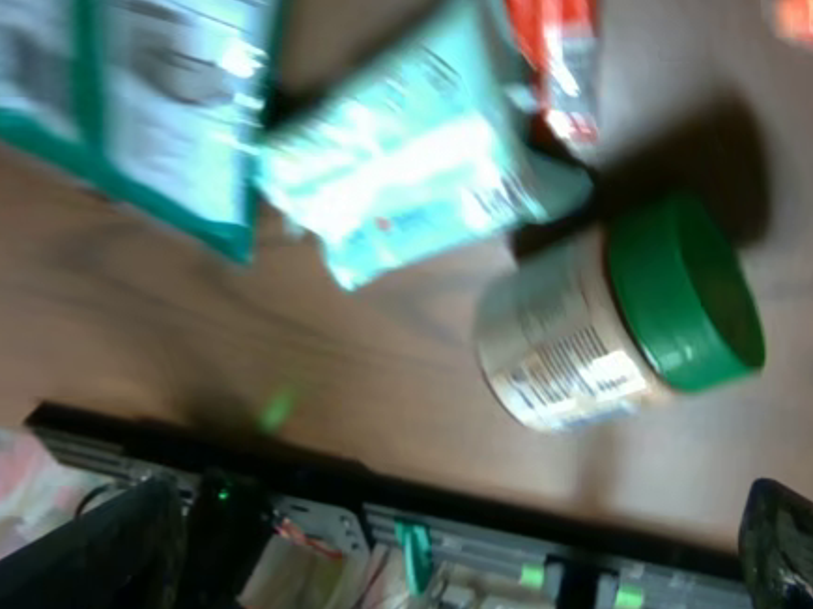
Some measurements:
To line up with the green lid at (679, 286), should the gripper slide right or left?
right
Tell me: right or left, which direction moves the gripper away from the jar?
left
